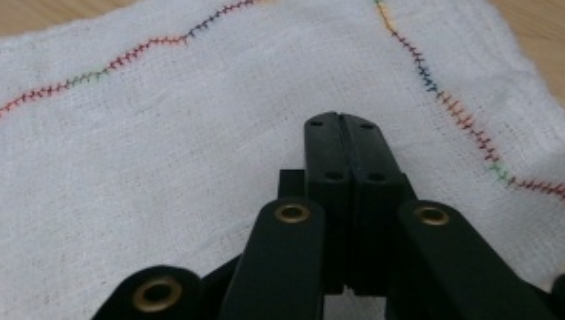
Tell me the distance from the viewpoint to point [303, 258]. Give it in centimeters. 6.2cm
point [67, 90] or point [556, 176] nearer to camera point [556, 176]
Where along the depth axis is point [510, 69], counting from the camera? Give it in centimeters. 12.4cm
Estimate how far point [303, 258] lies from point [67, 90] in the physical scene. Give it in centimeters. 11.2cm
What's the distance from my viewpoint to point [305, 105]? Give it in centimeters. 11.5cm
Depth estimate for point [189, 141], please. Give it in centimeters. 11.3cm
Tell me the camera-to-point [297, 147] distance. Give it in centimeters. 10.6cm
